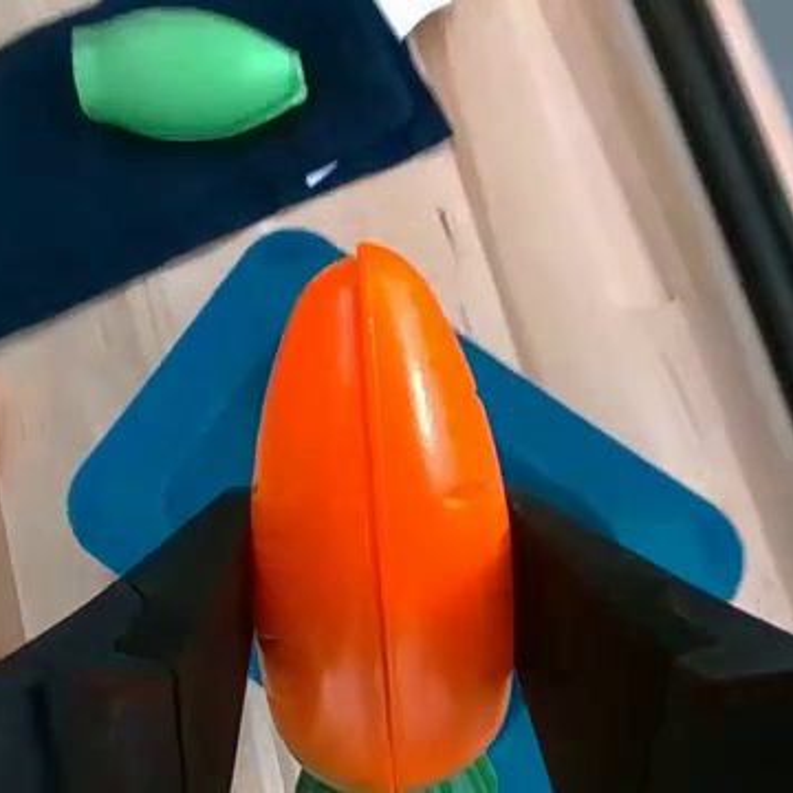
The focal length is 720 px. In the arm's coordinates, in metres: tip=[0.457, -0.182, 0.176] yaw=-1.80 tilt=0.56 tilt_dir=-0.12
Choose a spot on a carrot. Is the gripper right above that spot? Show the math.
Carrot: at (379, 512)
Spot straight below the gripper: (384, 519)
Error right in the image ≈ -0.002 m
Error up in the image ≈ 0.001 m
Image right, in the arm's axes = (cos(yaw), sin(yaw)) = (cos(-1.80), sin(-1.80)) = (-0.227, -0.974)
Image up, in the arm's axes = (-sin(yaw), cos(yaw)) = (0.974, -0.227)
Move = error right * image right + error up * image up = -0.002 * (-0.227, -0.974) + 0.001 * (0.974, -0.227) = (0.001, 0.002) m
Goal = tip + move = (0.457, -0.182) + (0.001, 0.002) = (0.458, -0.180) m
Distance to move = sqrt(0.001^2 + 0.002^2) = 0.002 m
Lined up (within 0.02 m)? 0.002 < 0.02, so yes
